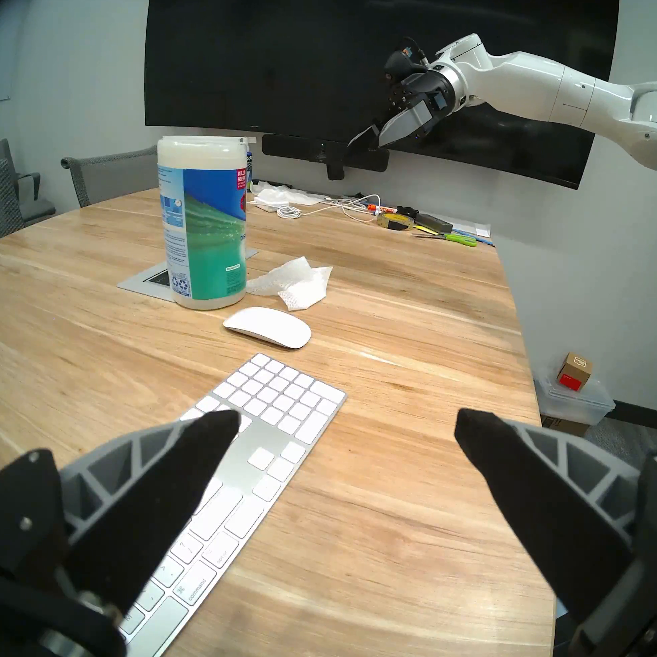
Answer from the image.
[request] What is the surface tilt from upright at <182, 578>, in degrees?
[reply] ~87°
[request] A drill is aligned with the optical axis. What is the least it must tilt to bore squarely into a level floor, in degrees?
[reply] ~58°
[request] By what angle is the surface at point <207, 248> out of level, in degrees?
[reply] ~88°
